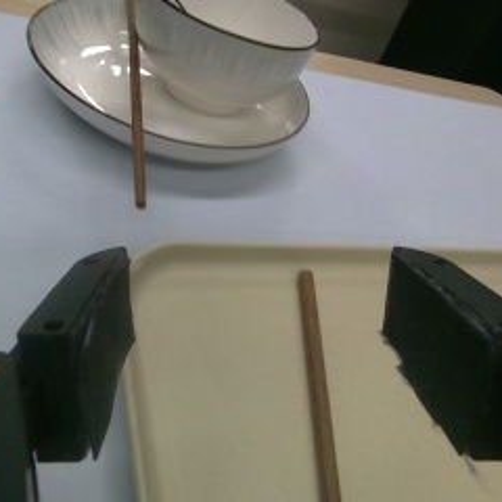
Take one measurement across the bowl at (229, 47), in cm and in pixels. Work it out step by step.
True size ≈ 9.5 cm
Edges: (147, 57), (308, 57)
Apparent size = 308 − 147 = 161 px
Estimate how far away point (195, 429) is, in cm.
16.2
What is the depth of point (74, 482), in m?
0.143
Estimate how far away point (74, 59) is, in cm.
29.4
